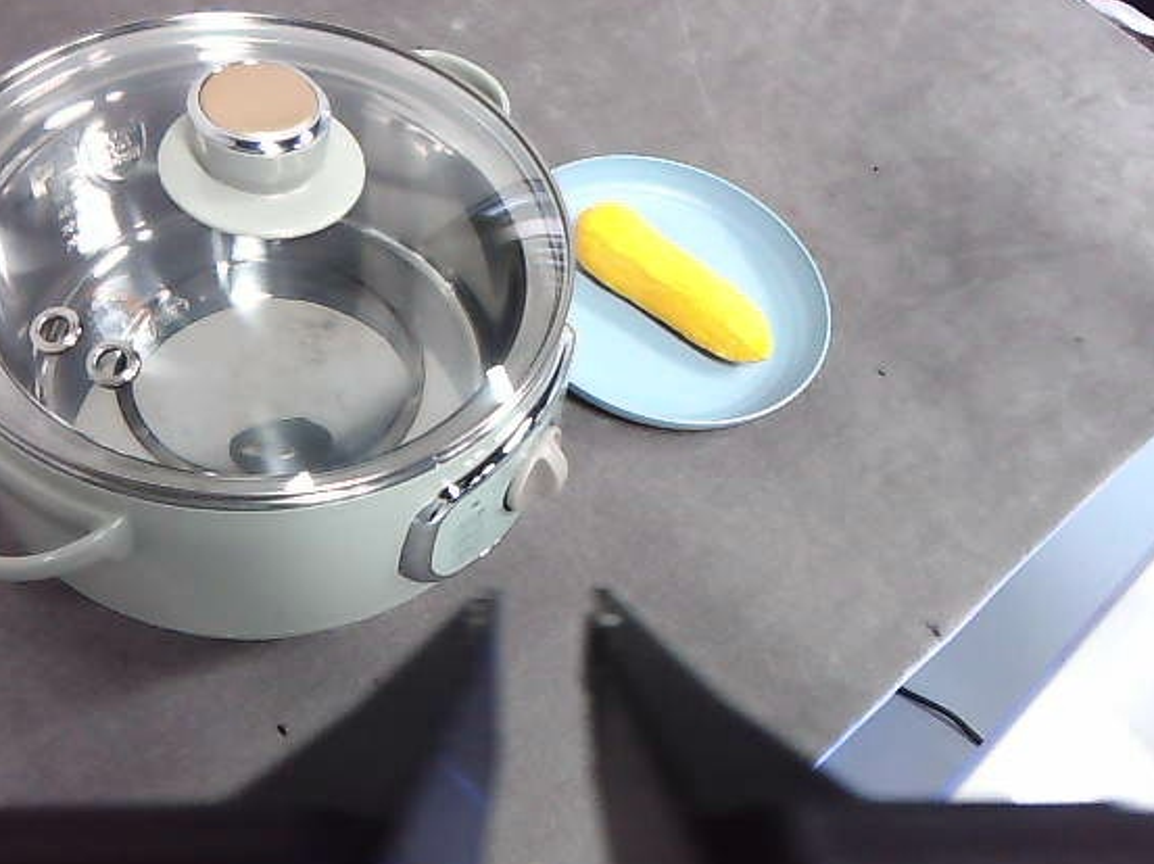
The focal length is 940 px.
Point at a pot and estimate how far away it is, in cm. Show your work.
Location: (238, 276)
Edge pixels: (236, 15), (236, 637)
Apparent size = 637 − 15 = 622 px
True size ≈ 26.8 cm
Distance = focal length × true size ÷ apparent size = 940 × 26.8 ÷ 622 = 40.5 cm
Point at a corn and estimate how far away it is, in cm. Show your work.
Location: (627, 255)
Edge pixels: (579, 217), (766, 358)
Apparent size = √((766 − 579)² + (358 − 217)²) = 234 px
True size ≈ 13.4 cm
Distance = focal length × true size ÷ apparent size = 940 × 13.4 ÷ 234 = 53.8 cm
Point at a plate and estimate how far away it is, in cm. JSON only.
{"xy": [637, 370], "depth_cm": 52.9}
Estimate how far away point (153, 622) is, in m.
0.38
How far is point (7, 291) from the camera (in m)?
0.35
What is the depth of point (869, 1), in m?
0.79
